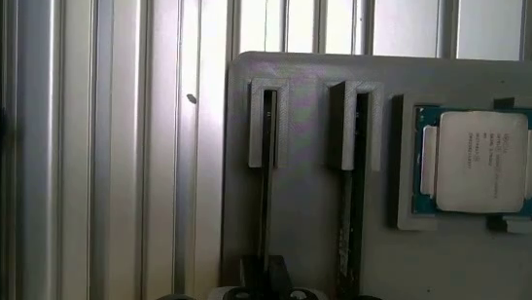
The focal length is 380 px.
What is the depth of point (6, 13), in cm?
17.5
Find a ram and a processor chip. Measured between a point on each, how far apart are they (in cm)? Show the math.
Ram: at (265, 205), depth: about 16.8 cm
Processor chip: at (475, 160), depth: about 15.8 cm
Gap across the image: about 8.9 cm
Depth gap = 16.8 - 15.8 = 1.0 cm
Total distance = sqrt(gap across the image^2 + depth gap^2) = sqrt(8.9^2 + 1.0^2) = 9.0 cm
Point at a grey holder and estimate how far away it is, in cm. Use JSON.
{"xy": [305, 223], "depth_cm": 17.3}
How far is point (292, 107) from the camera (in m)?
0.17
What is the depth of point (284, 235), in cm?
17.3
